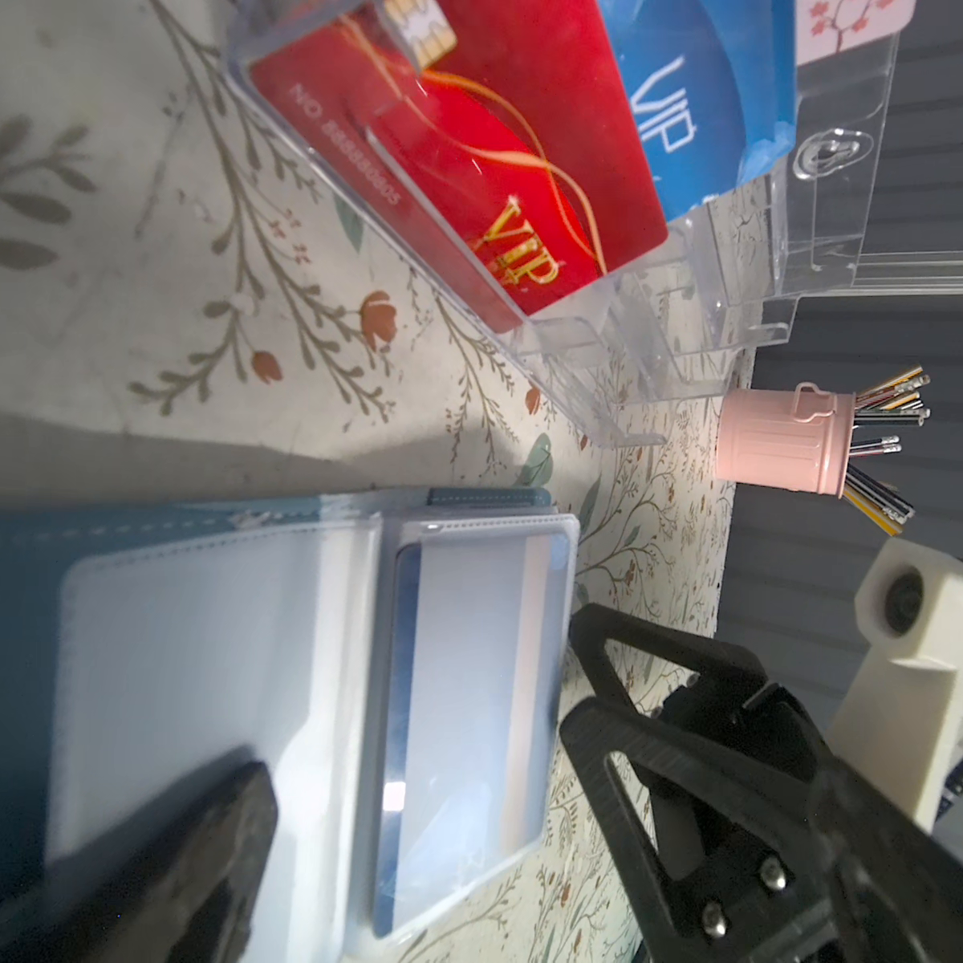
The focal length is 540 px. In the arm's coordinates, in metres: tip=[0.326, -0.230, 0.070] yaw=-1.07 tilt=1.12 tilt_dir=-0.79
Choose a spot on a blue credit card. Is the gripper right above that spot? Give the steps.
Blue credit card: pixel (470, 684)
Going straight down, the gripper lands at: (352, 723)
Gap right in the image ≈ 0.028 m
Gap up in the image ≈ -0.004 m
Image right, in the arm's axes = (cos(yaw), sin(yaw)) = (cos(-1.07), sin(-1.07)) = (0.480, -0.877)
Image up, in the arm's axes = (-sin(yaw), cos(yaw)) = (0.877, 0.480)
Move = gap right × image right + gap up × image up = 0.028 × (0.480, -0.877) + (-0.004) × (0.877, 0.480) = (0.010, -0.026) m
Goal = tip + move = (0.326, -0.230) + (0.010, -0.026) = (0.336, -0.256) m
Length of the move = √(0.010² + (-0.026)²) = 0.028 m
Lined up (within 0.02 m)? 0.028 ≥ 0.02, so no
